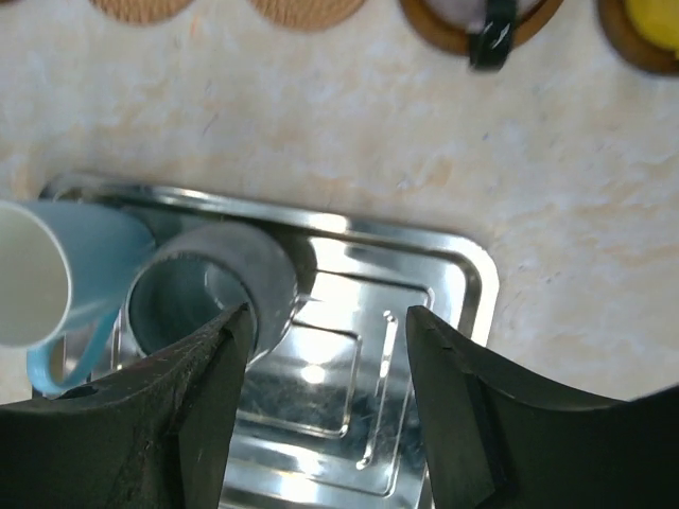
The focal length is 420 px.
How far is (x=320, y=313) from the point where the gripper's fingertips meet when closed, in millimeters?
162

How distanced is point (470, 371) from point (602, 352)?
259mm

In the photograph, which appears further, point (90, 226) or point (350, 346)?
point (350, 346)

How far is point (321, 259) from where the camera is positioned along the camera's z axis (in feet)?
0.992

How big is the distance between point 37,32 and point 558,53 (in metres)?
0.366

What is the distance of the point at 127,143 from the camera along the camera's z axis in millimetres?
308

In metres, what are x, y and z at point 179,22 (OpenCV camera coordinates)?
(-0.112, -0.165, 0.289)

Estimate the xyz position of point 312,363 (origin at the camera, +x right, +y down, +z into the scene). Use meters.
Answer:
(-0.021, 0.080, 0.316)

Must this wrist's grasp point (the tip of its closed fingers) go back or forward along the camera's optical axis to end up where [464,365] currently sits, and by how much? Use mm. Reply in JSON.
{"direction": "back", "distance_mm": 57}

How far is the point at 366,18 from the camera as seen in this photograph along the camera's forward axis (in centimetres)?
27.3

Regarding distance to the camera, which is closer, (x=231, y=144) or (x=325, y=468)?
(x=231, y=144)

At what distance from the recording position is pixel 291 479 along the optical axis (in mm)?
335

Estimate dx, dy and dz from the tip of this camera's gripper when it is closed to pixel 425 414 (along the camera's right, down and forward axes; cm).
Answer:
(2.9, 2.5, -2.8)

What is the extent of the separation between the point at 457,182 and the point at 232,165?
0.160 m

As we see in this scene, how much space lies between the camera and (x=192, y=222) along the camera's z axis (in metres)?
0.310

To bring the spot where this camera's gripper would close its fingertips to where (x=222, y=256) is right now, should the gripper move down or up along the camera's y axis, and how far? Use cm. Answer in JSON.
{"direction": "up", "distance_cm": 2.1}

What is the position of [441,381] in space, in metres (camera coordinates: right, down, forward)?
(0.026, 0.031, 0.104)

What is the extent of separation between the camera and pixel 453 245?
0.922ft

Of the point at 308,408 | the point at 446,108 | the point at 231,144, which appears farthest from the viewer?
the point at 308,408

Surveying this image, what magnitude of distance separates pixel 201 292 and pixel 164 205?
69mm

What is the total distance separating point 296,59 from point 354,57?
0.132 feet

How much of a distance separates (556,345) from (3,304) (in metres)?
0.356

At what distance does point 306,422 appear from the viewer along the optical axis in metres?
0.325

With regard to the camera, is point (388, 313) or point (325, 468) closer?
point (388, 313)

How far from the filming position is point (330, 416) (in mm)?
321

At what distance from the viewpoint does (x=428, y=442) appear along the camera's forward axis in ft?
0.391

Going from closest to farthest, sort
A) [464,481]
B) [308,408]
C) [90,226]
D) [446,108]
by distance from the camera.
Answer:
[464,481]
[90,226]
[446,108]
[308,408]
